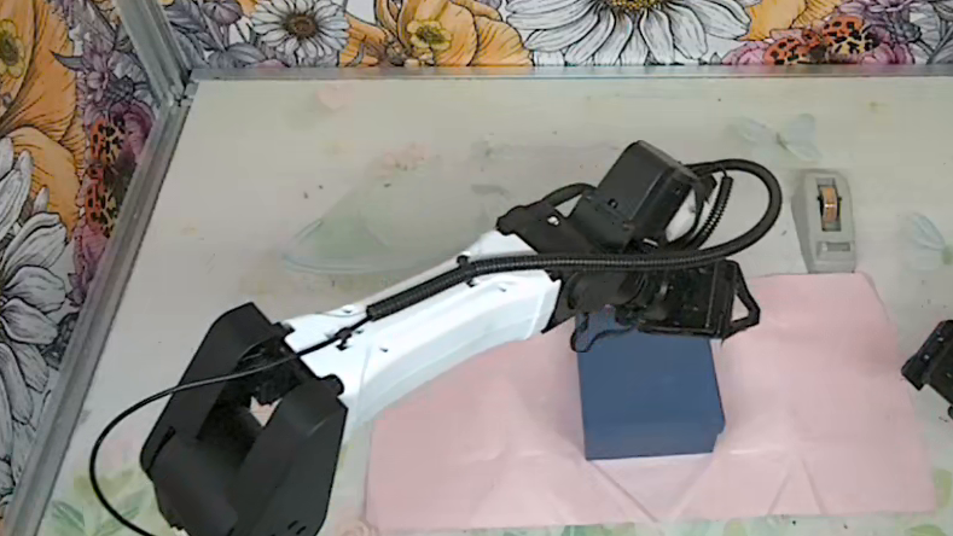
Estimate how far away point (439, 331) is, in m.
0.54
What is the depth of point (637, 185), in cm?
67.4
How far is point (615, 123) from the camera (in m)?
1.21
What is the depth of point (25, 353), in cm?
95.1
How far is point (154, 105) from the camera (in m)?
1.25
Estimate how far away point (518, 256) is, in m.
0.61
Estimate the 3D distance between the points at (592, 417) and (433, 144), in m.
0.45
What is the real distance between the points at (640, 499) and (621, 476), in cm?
2.8
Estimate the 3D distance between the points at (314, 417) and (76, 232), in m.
0.74
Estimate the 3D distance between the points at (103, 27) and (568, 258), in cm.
78.9
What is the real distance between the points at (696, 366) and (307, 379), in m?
0.48
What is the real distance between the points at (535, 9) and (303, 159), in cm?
35.9
